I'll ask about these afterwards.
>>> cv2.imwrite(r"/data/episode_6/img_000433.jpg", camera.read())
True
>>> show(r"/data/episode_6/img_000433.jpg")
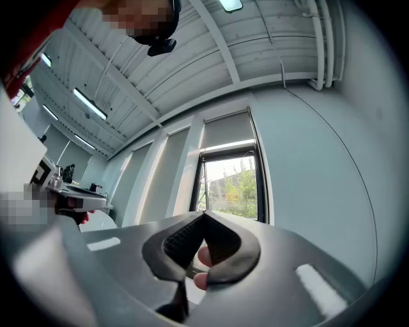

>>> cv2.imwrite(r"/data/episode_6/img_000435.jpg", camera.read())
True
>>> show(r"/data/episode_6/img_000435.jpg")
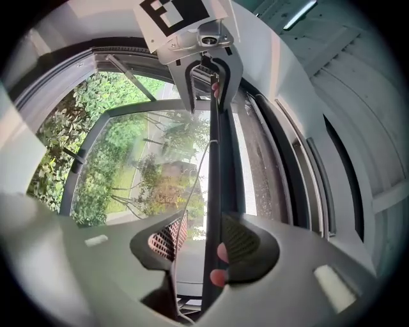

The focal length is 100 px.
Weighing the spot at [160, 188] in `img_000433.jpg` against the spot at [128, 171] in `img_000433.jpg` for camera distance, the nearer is the spot at [160, 188] in `img_000433.jpg`.
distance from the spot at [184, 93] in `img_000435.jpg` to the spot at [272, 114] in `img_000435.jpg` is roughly 0.33 m
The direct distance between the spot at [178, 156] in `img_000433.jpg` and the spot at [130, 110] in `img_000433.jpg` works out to 1.82 m.
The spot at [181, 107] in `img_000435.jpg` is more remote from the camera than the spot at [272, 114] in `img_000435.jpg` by 0.12 m.
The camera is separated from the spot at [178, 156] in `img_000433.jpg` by 1.48 m.
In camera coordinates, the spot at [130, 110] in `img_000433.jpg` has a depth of 1.83 m.
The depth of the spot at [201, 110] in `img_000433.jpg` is 1.49 m.
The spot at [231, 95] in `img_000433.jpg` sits 1.33 m from the camera.
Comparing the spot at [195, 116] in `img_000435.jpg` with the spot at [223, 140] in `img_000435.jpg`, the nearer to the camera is the spot at [223, 140] in `img_000435.jpg`.
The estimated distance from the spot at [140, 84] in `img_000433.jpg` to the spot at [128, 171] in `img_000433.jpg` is 2.18 m.
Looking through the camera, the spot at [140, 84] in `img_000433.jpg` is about 1.32 m away.
